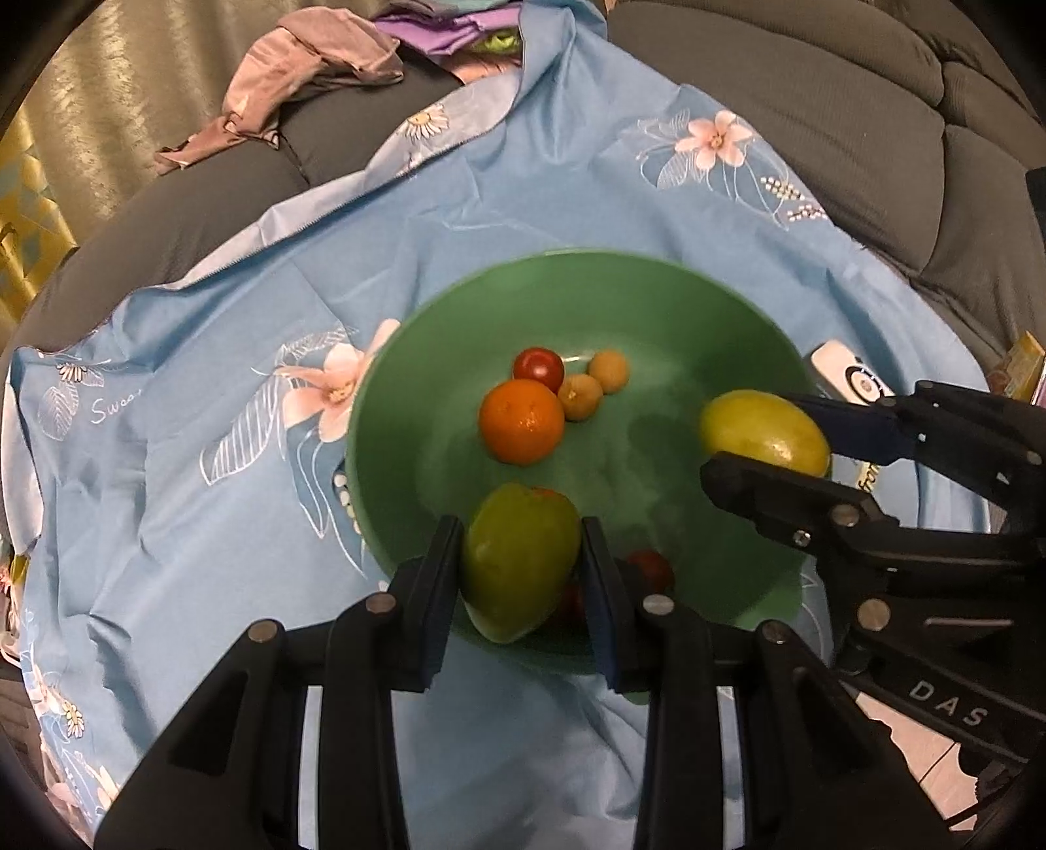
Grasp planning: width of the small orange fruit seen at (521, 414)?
I'd estimate 43 mm.
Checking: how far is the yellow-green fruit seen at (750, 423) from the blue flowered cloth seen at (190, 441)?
375 mm
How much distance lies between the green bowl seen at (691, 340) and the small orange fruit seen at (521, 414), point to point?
Looks like 108 mm.
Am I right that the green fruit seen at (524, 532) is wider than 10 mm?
yes
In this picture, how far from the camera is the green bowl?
Looks like 213 mm.
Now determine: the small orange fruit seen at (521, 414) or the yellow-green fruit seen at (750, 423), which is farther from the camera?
The small orange fruit is the more distant one.
